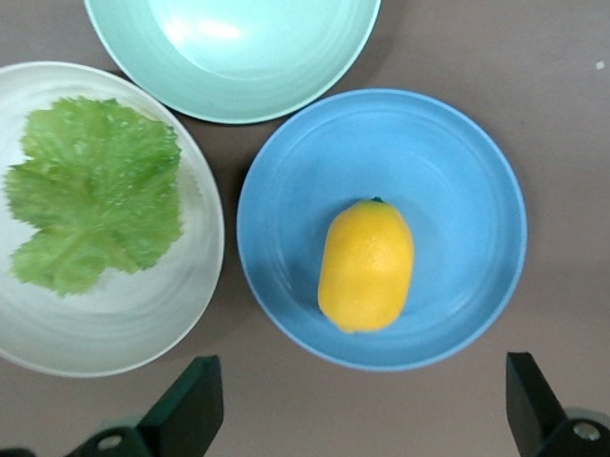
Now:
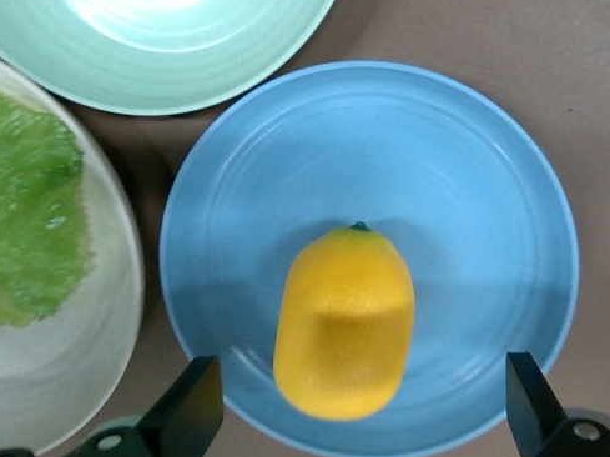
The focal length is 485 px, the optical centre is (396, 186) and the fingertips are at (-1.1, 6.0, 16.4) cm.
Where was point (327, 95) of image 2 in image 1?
[355, 111]
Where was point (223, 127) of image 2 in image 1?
[284, 132]
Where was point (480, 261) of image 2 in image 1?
[460, 229]
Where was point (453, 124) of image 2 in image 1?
[441, 132]
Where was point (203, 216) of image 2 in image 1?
[266, 194]
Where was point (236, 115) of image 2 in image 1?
[293, 124]
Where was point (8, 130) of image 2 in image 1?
[135, 133]
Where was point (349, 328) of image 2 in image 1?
[370, 265]
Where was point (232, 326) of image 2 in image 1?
[284, 274]
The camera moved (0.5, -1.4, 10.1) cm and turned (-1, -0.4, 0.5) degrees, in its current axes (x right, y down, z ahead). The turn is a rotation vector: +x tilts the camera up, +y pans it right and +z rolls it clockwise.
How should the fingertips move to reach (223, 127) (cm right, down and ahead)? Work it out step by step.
Same point in image 1: (284, 132)
Lens distortion: small
Corrected for the turn = (284, 132) rotated by (1, 0.4, -0.5) degrees = (287, 124)
Disparity in x = 287 - 223 = 64 px
Pixels from centre = 287 - 396 = -109 px
Depth = (focal length * move right - pixels from centre * move ahead) / disparity = (485 * 0.5 - (-109) * 10.1) / 64 = (242.5 - (-1100.9)) / 64 = 1343.4 / 64 = 21.0 cm
Right of the camera = (x - centre x) * depth / focal length = (223 - 396) * 21.0 / 485 = -7.5 cm
Down from the camera = (y - centre y) * depth / focal length = (127 - 186) * 21.0 / 485 = -2.6 cm
Offset = (right, down, depth) - fingertips = (-7.5, -2.6, 21.0) - (-1.1, 6.0, 16.4) = (-6.4, -8.6, 4.6) cm
Between the fingers? no
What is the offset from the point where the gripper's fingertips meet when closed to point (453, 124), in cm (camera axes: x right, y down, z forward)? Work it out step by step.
Same point in image 1: (441, 132)
Lens distortion: small
Corrected for the turn = (441, 132) rotated by (1, 0.4, -0.5) degrees = (444, 123)
Disparity in x = 444 - 453 = -9 px, too small to triangulate
Depth ≈ 21.8 cm
Right of the camera = (x - centre x) * depth / focal length = (453 - 396) * 21.8 / 485 = 2.6 cm
Down from the camera = (y - centre y) * depth / focal length = (124 - 186) * 21.8 / 485 = -2.8 cm
Offset = (right, down, depth) - fingertips = (2.6, -2.8, 21.8) - (-1.1, 6.0, 16.4) = (3.7, -8.8, 5.4) cm
Between the fingers? no
